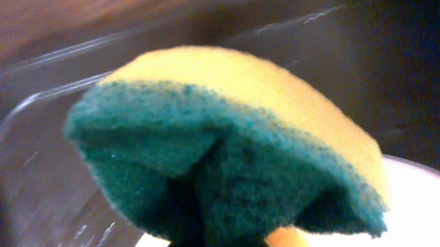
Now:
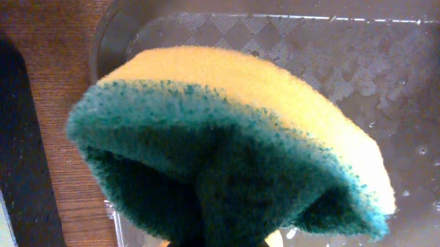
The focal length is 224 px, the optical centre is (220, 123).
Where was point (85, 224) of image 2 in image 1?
out of view
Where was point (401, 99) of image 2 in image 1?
[351, 109]
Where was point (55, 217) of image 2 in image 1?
out of view
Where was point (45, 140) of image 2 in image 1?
out of view
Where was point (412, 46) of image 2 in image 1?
[325, 44]
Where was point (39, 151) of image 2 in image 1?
out of view
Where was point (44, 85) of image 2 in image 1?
out of view
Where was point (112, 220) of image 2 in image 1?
out of view
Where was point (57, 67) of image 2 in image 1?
out of view
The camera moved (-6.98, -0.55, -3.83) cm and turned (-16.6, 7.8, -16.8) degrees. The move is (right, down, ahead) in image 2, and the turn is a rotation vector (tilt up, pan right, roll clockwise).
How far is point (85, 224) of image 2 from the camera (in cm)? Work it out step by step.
Same point in image 1: out of view, so can't triangulate
Depth ≈ 17.1 cm
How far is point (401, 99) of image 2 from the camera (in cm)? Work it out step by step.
Same point in image 1: (351, 109)
Lens distortion: small
With the camera's turn undone = (351, 109) rotated by (16.6, -7.8, 16.8) degrees = (325, 79)
Parallax in x = 325 - 401 = -76 px
Pixels from centre = 325 - 220 = 105 px
Depth = (focal length × move right - pixels from centre × move ahead) / parallax = (224 × (-6.98) - 105 × (-3.83)) / (-76) = (-1563.52 - (-402.15)) / (-76) = -1161.37 / (-76) = 15.3 cm
